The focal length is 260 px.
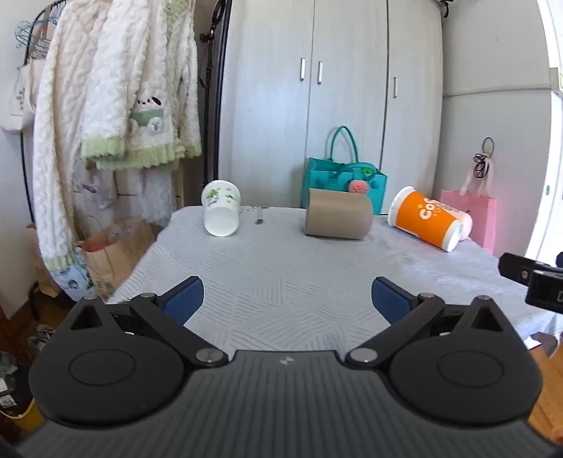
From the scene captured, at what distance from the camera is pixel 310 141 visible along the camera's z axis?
1027mm

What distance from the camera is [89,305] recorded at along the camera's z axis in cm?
7.3

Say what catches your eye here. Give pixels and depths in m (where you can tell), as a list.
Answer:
- orange cup (425, 223): 0.421 m
- paper bag (109, 257): 0.780 m
- pink cup (466, 226)
- tan cup (338, 218): 0.399 m
- teal bag (343, 182): 0.887 m
- table (281, 268): 0.323 m

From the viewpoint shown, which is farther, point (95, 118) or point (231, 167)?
point (231, 167)

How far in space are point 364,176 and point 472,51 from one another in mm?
870

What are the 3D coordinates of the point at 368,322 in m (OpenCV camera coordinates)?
(0.083, 0.102, 0.232)

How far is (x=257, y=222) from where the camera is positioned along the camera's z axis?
46.4cm

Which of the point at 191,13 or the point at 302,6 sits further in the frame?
the point at 302,6

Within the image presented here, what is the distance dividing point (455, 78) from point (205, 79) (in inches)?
48.94

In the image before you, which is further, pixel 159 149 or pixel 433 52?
pixel 433 52

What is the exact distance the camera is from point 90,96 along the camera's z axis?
0.453m

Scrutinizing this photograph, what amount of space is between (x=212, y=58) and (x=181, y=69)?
37.7 cm

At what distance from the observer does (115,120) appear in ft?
1.572

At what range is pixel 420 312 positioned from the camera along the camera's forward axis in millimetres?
78

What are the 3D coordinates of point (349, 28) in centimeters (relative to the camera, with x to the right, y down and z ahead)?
(28.0, -80.9, 88.3)

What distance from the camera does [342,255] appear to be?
1.205ft

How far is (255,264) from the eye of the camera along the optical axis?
12.80 inches

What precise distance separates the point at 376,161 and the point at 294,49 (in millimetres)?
597
